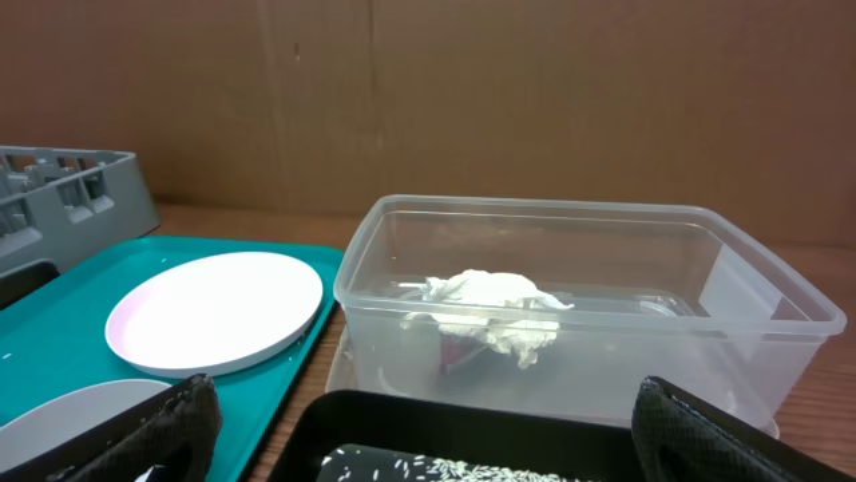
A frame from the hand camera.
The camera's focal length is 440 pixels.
Q: The plate at (216,315) right of the gripper? Answer yes or no.
A: no
Q: How far should the end effector advance along its axis to be level with the plate at (216,315), in cm? Roughly is fine. Reply in plain English.
A: The gripper's remaining advance to be level with the plate at (216,315) is 27 centimetres.
